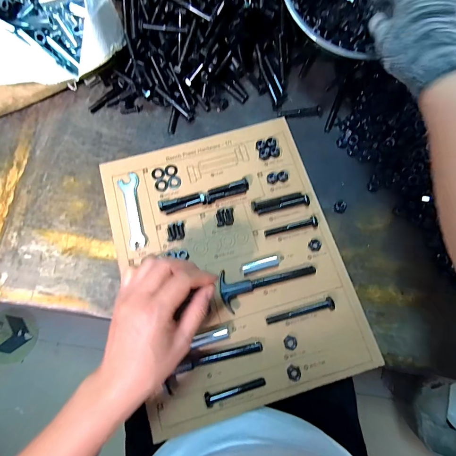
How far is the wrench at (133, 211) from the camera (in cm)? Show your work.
Edge pixels: (128, 175), (142, 248)
Physical size across the line of sight ≈ 11.1 cm
Size in pixels = sqrt((142 - 128)^2 + (248 - 175)^2) = 74 px
Focal length ≈ 280 px
Distance from the camera = focal length * physical size / size in pixels = 280 * 11.1 / 74 = 42.0 cm
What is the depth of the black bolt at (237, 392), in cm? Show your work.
Edge pixels: (204, 402), (264, 378)
Physical size across the line of sight ≈ 7.8 cm
Size in pixels = sqrt((264 - 204)^2 + (402 - 378)^2) = 65 px
Distance from the camera = focal length * physical size / size in pixels = 280 * 7.8 / 65 = 33.6 cm
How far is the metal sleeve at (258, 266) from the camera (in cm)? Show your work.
Edge pixels: (241, 271), (280, 259)
Physical size across the line of sight ≈ 5.5 cm
Size in pixels = sqrt((280 - 241)^2 + (271 - 259)^2) = 41 px
Distance from the camera = focal length * physical size / size in pixels = 280 * 5.5 / 41 = 37.6 cm
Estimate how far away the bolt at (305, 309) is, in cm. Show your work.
Edge pixels: (266, 318), (334, 302)
Physical size across the line of sight ≈ 9.2 cm
Size in pixels = sqrt((334 - 266)^2 + (318 - 302)^2) = 70 px
Distance from the camera = focal length * physical size / size in pixels = 280 * 9.2 / 70 = 36.8 cm
